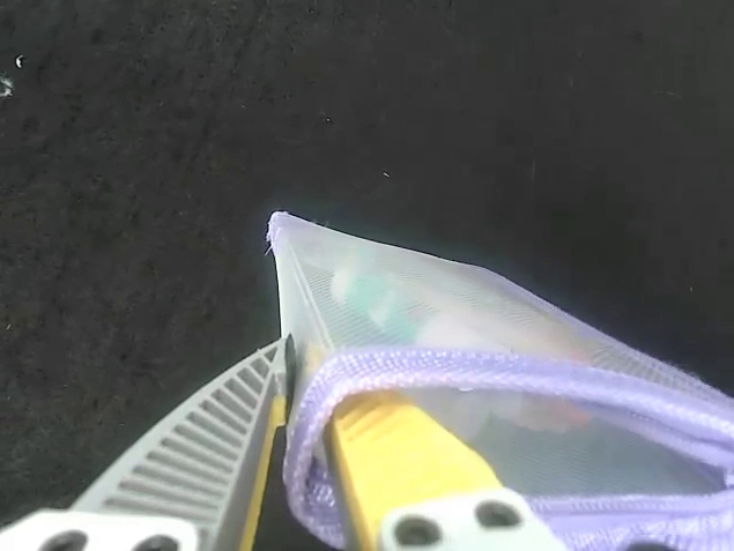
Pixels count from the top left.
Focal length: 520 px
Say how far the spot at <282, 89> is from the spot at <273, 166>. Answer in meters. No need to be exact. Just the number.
0.04
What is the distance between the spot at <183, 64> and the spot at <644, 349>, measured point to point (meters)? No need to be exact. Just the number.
0.33
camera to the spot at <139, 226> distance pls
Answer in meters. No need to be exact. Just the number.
0.28
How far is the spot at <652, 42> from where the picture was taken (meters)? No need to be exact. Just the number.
0.33
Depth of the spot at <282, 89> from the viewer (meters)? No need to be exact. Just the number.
0.29
